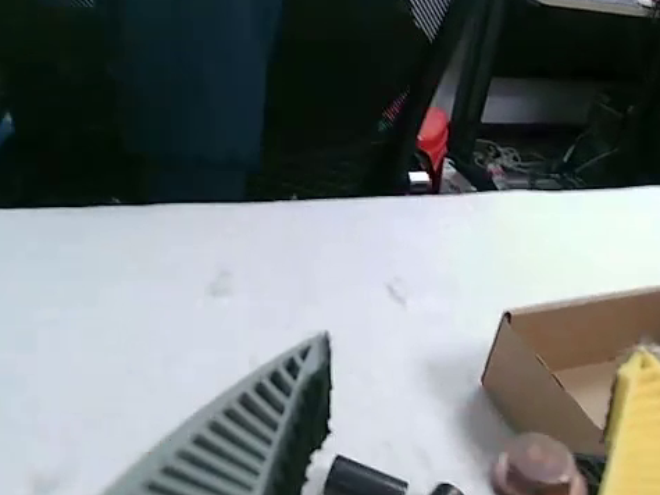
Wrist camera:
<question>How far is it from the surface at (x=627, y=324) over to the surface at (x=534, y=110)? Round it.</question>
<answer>90 inches</answer>
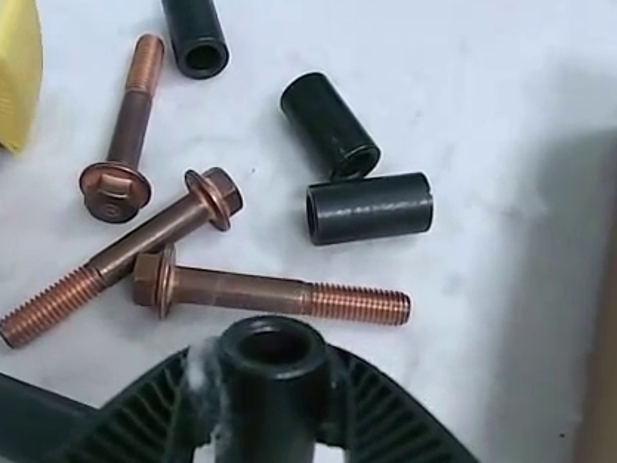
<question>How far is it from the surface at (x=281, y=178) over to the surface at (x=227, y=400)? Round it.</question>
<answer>4 inches</answer>
